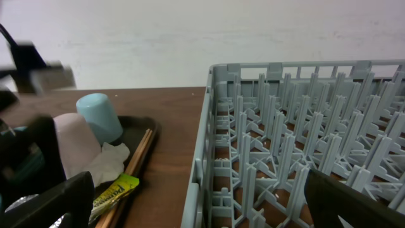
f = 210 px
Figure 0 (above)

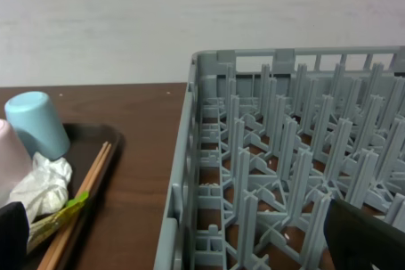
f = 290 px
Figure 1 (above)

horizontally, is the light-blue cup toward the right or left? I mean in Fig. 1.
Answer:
left
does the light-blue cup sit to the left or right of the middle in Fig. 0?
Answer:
left
